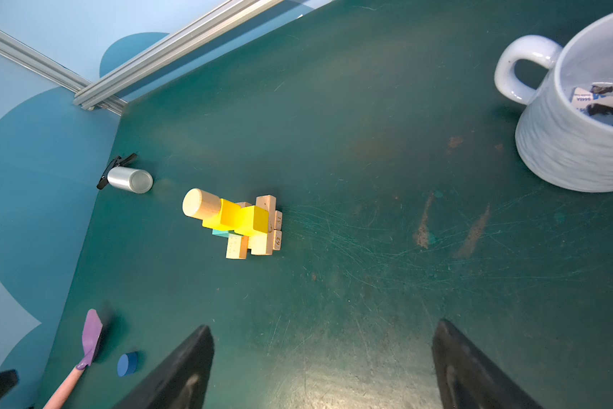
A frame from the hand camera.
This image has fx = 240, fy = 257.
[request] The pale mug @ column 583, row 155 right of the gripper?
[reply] yes
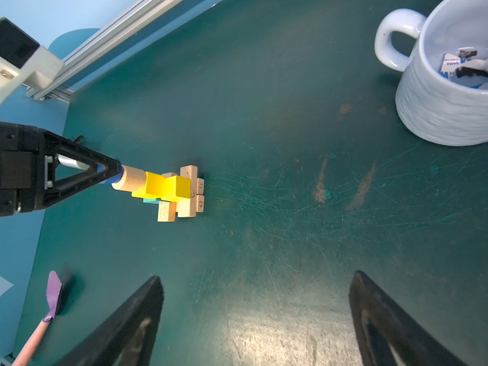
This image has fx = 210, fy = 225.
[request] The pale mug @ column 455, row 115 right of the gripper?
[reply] yes
